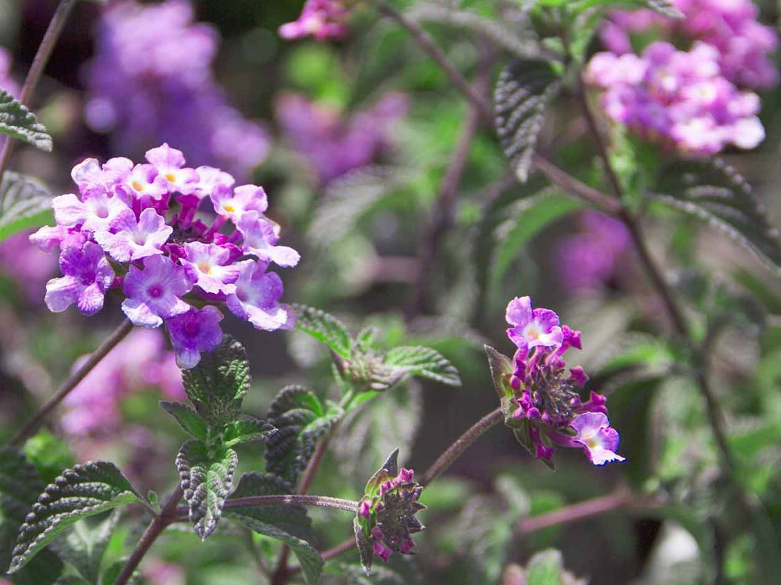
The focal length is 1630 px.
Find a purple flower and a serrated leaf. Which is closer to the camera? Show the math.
Purple flower: pixel (676, 98), depth: about 30.2 cm
Serrated leaf: pixel (71, 507), depth: about 22.8 cm
Compare the depths: 22.8 < 30.2
Answer: serrated leaf
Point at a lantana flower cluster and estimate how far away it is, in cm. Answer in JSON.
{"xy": [168, 248], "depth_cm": 23.0}
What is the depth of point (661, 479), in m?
0.31
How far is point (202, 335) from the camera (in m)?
0.23
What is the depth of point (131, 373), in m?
0.36
